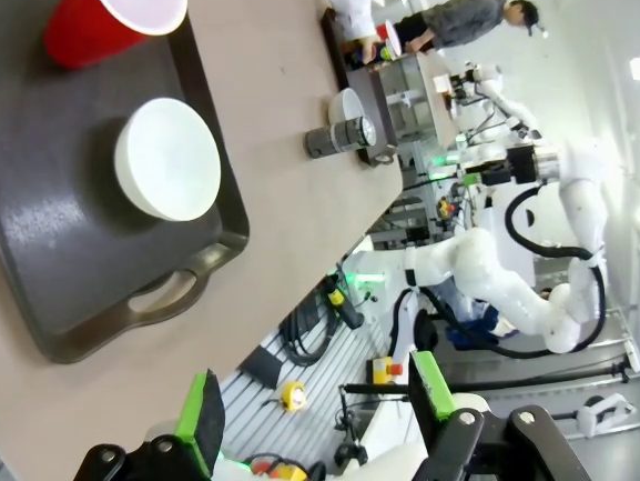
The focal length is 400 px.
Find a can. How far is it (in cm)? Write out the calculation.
Pixel: (348, 136)
Opposite edges: (305, 146), (374, 129)
Apparent span = sqrt((374 - 305)**2 + (146 - 129)**2) = 71 px
Real span ~ 12.0 cm
Distance from the camera = focal length * real span / apparent span = 400 * 12.0 / 71 = 67.6 cm
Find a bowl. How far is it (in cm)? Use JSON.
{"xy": [166, 158], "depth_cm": 33.5}
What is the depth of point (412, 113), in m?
2.912
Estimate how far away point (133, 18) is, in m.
0.301
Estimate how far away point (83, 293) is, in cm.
30.1
